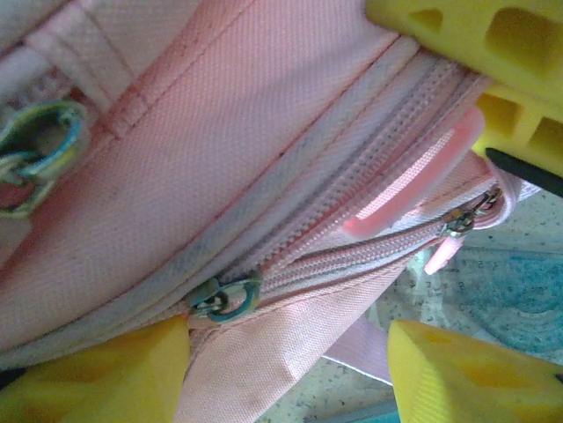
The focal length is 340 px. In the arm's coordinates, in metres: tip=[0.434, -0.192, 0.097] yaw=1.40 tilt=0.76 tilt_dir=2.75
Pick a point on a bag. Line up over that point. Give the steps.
Bag: pixel (276, 156)
Spot straight below the gripper: (281, 334)
Gap right in the picture ≈ -0.010 m
Gap up in the picture ≈ 0.034 m
Picture right, in the arm's axes = (cos(yaw), sin(yaw)) = (cos(1.40), sin(1.40)) = (0.170, 0.985)
Picture up, in the arm's axes = (-sin(yaw), cos(yaw)) = (-0.985, 0.170)
Move = gap right · picture right + gap up · picture up = -0.010 · (0.170, 0.985) + 0.034 · (-0.985, 0.170) = (-0.035, -0.004) m
New position = tip + move = (0.434, -0.192) + (-0.035, -0.004) = (0.399, -0.196) m
Length of the move = √((-0.035)² + (-0.004)²) = 0.035 m
Already lined up (within 0.02 m)? 0.035 ≥ 0.02, so no
